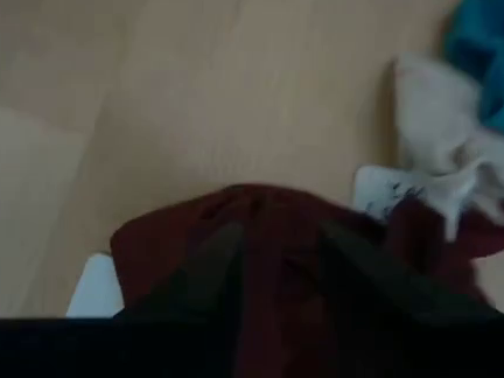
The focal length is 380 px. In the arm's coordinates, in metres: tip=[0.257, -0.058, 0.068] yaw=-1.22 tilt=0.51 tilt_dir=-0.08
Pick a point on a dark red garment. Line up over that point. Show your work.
Dark red garment: at (267, 221)
Where the gripper would land: (234, 228)
Offset right in the picture ≈ 0.013 m
Offset up in the picture ≈ 0.004 m
Picture right, in the arm's axes = (cos(yaw), sin(yaw)) = (cos(-1.22), sin(-1.22)) = (0.344, -0.939)
Picture up, in the arm's axes = (-sin(yaw), cos(yaw)) = (0.939, 0.344)
Move = offset right · picture right + offset up · picture up = 0.013 · (0.344, -0.939) + 0.004 · (0.939, 0.344) = (0.008, -0.011) m
Target = tip + move = (0.257, -0.058) + (0.008, -0.011) = (0.265, -0.069) m
Distance to move = √(0.008² + (-0.011)²) = 0.014 m
Lined up to begin with (within 0.02 m)? 0.014 < 0.02, so yes
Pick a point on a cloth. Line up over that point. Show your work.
Cloth: at (280, 261)
Where the gripper would land: (234, 228)
Offset right in the picture ≈ 0.020 m
Offset up in the picture ≈ -0.015 m
Picture right, in the arm's axes = (cos(yaw), sin(yaw)) = (cos(-1.22), sin(-1.22)) = (0.344, -0.939)
Picture up, in the arm's axes = (-sin(yaw), cos(yaw)) = (0.939, 0.344)
Move = offset right · picture right + offset up · picture up = 0.020 · (0.344, -0.939) + (-0.015) · (0.939, 0.344) = (-0.007, -0.024) m
Target = tip + move = (0.257, -0.058) + (-0.007, -0.024) = (0.250, -0.082) m
Distance to move = √((-0.007)² + (-0.024)²) = 0.025 m
Lined up to begin with (within 0.02 m)? 0.025 ≥ 0.02, so no
